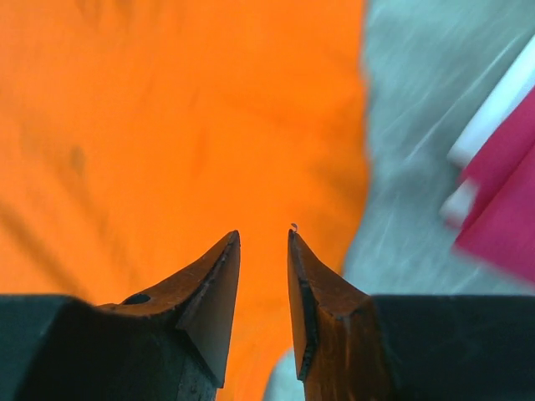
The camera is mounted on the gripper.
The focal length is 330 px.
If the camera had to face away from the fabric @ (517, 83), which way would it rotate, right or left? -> left
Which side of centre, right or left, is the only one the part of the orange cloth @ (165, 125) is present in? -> left
